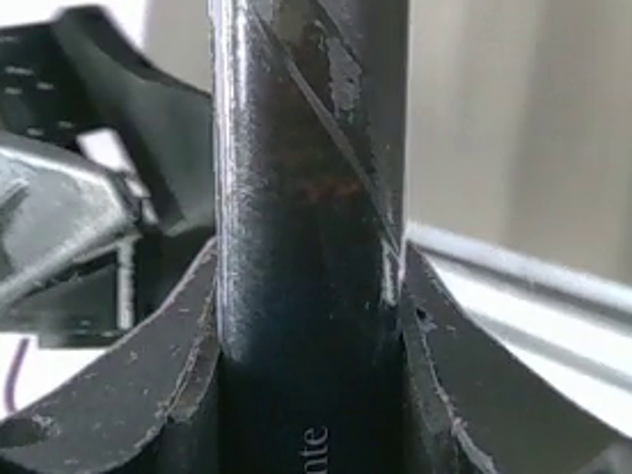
Operator: Which one's further back, pixel (8, 298) or pixel (184, 328)?
(A) pixel (184, 328) (B) pixel (8, 298)
Robot: B
Operator: Where along the depth axis is pixel (307, 14), counting from the camera?
(A) 1.6 in (B) 3.3 in (C) 6.8 in (D) 13.7 in
Robot: B
Operator: Please identify which of pixel (44, 232) and pixel (630, 51) is nearest the camera.
(A) pixel (44, 232) (B) pixel (630, 51)
Robot: A
